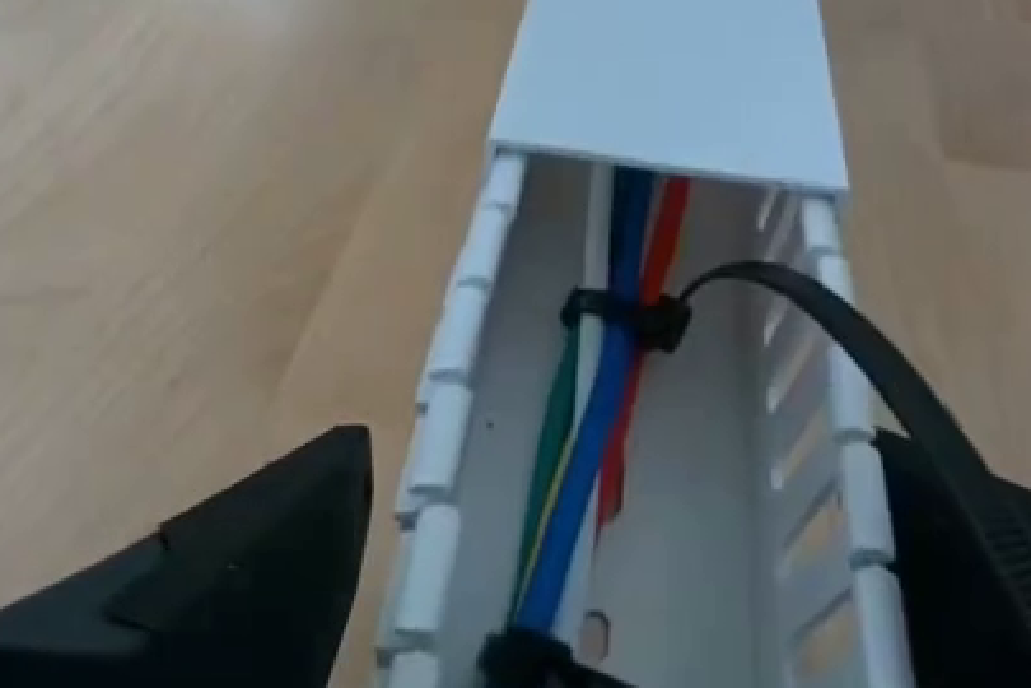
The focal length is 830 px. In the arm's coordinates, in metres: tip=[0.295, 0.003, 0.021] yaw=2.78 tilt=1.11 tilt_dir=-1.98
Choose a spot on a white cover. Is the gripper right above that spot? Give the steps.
White cover: at (678, 11)
Where the gripper would land: (602, 531)
Gap right in the image: about 0.011 m
Gap up in the image: about 0.074 m
Image right, in the arm's axes = (cos(yaw), sin(yaw)) = (cos(2.78), sin(2.78)) = (-0.935, 0.354)
Image up, in the arm's axes = (-sin(yaw), cos(yaw)) = (-0.354, -0.935)
Move = gap right * image right + gap up * image up = 0.011 * (-0.935, 0.354) + 0.074 * (-0.354, -0.935) = (-0.036, -0.065) m
Target = tip + move = (0.295, 0.003) + (-0.036, -0.065) = (0.259, -0.062) m
Length of the move = sqrt((-0.036)^2 + (-0.065)^2) = 0.074 m
Lined up (within 0.02 m)? 0.074 >= 0.02, so no
